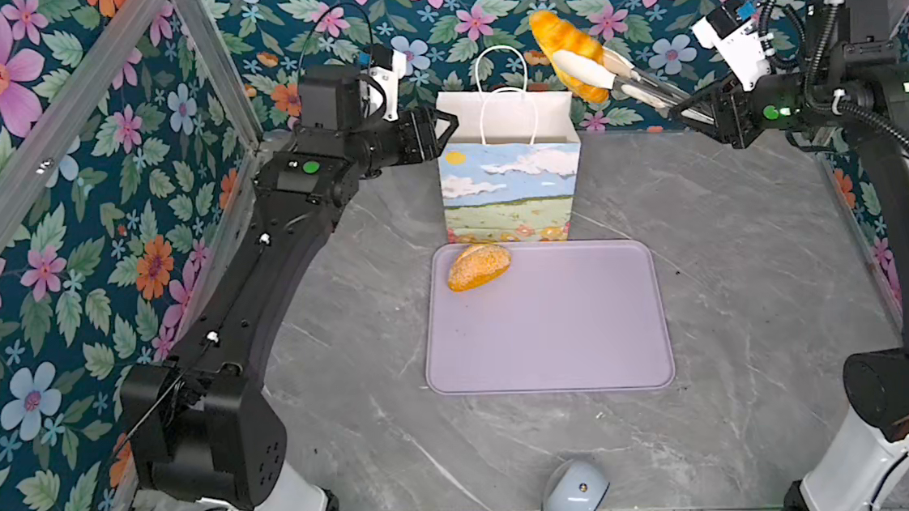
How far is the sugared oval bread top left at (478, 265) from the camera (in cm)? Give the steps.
Physical span ≈ 11.2 cm
Endpoints: (448, 280), (508, 250)
Apparent span = √((508 − 448)² + (280 − 250)²) = 67 px
Focal length ≈ 590 px
Depth = focal length × physical span ÷ apparent span = 590 × 11.2 ÷ 67 = 98.6 cm
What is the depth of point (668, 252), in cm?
105.3
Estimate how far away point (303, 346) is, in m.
0.953
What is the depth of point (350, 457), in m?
0.844
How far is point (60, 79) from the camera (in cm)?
75.8
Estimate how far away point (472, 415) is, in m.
0.882
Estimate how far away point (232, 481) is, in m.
0.451
